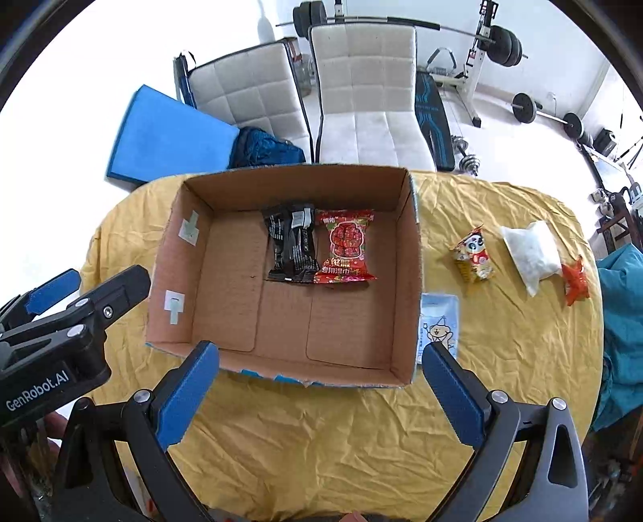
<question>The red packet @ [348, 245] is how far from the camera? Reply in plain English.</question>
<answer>I'd say 0.331 metres.</answer>
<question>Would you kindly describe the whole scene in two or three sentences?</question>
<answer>An open cardboard box holding a black packet and a red packet sits on a table covered with a wrinkled yellow cloth, with a few more small packets lying to its right. Two black grippers with blue pads reach in from the lower part of the view. Behind the table are white padded chairs, a blue panel and barbells on a rack.</answer>
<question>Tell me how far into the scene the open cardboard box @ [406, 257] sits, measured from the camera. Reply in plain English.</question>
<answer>Approximately 0.289 metres.</answer>
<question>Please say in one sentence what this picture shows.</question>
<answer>It shows two black and blue grippers at a table draped in yellow cloth, where an open cardboard box and several small packets are laid out.</answer>
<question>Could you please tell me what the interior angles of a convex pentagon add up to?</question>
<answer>They add up to 540 degrees.</answer>
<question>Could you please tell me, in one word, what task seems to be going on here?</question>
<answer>Packing</answer>
